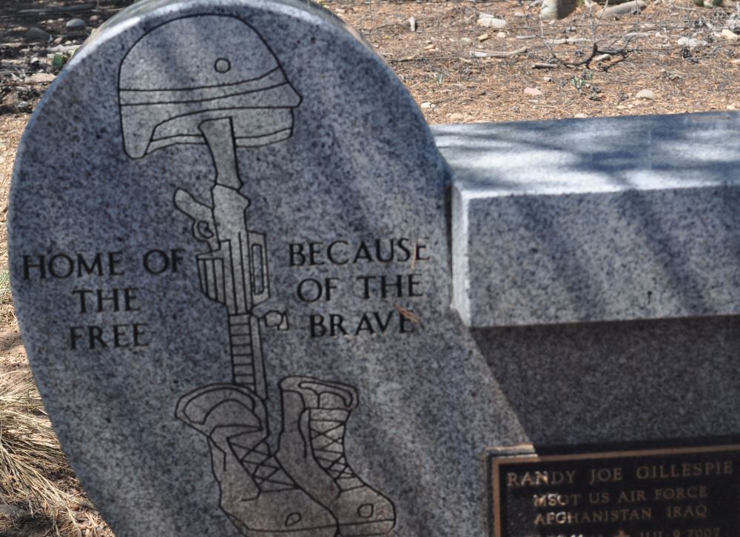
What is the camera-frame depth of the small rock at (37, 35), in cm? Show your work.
Opposite edges: (25, 34), (49, 35)
Real span parallel to the image plane ≈ 22.8 cm
Span in pixels = √((49 - 25)² + (35 - 34)²) = 24 px
Focal length ≈ 900 px
Distance from the camera = focal length × real span / span in pixels = 900 × 22.8 / 24 = 855.0 cm
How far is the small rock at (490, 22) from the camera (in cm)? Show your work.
Opposite edges: (478, 18), (507, 26)
Real span parallel to the image plane ≈ 26.3 cm
Span in pixels = √((507 - 478)² + (26 - 18)²) = 30 px
Distance from the camera = focal length × real span / span in pixels = 900 × 26.3 / 30 = 789.0 cm
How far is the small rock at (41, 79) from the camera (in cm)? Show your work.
Opposite edges: (25, 78), (54, 78)
Real span parallel to the image plane ≈ 23.5 cm
Span in pixels = 54 - 25 = 29 px
Distance from the camera = focal length × real span / span in pixels = 900 × 23.5 / 29 = 729.3 cm
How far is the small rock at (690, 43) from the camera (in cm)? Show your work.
Opposite edges: (677, 40), (706, 45)
Real span parallel to the image plane ≈ 23.3 cm
Span in pixels = √((706 - 677)² + (45 - 40)²) = 29 px
Distance from the camera = focal length × real span / span in pixels = 900 × 23.3 / 29 = 723.1 cm
